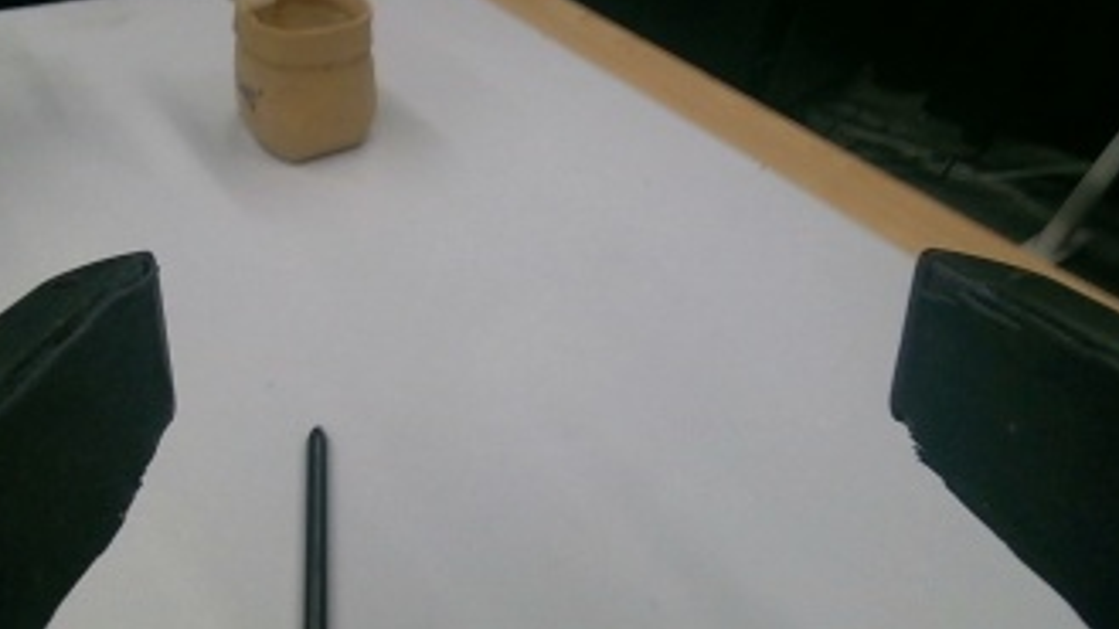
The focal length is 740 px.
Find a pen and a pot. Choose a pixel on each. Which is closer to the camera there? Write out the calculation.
Pen: pixel (318, 532), depth ~ 24.0 cm
Pot: pixel (307, 73), depth ~ 37.2 cm
Depths: 24.0 < 37.2
Closer to the camera: pen
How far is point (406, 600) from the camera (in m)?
0.229
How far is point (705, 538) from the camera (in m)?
0.254
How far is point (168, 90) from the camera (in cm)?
44.9
